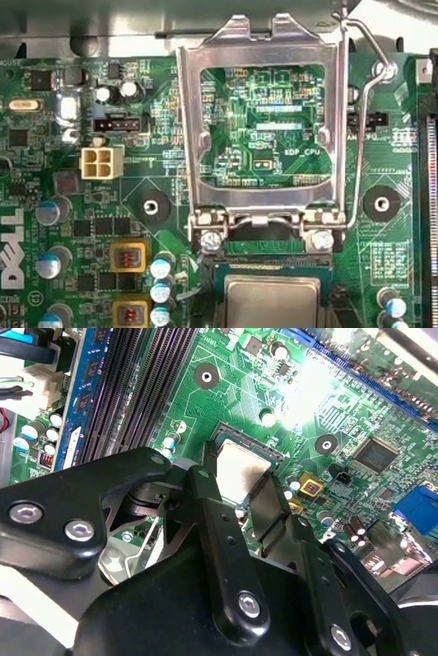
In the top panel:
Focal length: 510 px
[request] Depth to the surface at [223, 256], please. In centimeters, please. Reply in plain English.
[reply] 16.5 cm, roughly.
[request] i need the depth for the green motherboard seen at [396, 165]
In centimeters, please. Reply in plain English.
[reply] Roughly 16.3 cm.
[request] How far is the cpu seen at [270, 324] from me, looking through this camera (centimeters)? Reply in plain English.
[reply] About 16.1 cm.
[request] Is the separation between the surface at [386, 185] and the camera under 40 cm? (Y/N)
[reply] Y.
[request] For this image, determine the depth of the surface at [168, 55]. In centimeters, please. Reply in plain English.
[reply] Somewhere near 17.0 cm.
